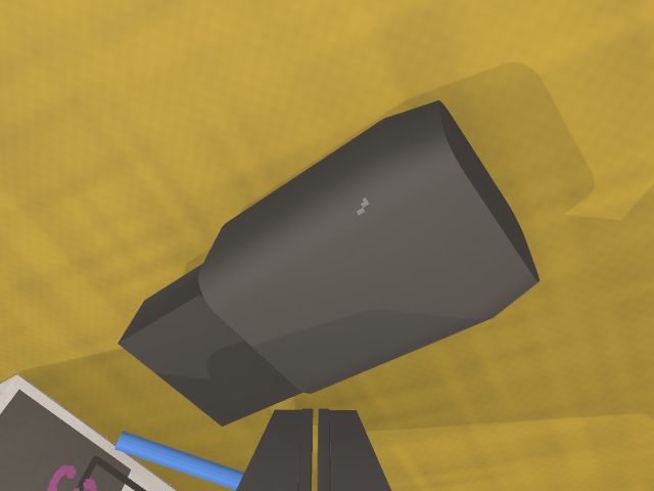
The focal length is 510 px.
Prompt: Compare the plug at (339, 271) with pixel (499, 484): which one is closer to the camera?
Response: plug at (339, 271)

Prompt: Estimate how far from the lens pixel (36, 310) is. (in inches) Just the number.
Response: 3.3

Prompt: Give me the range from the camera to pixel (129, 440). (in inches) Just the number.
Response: 3.9

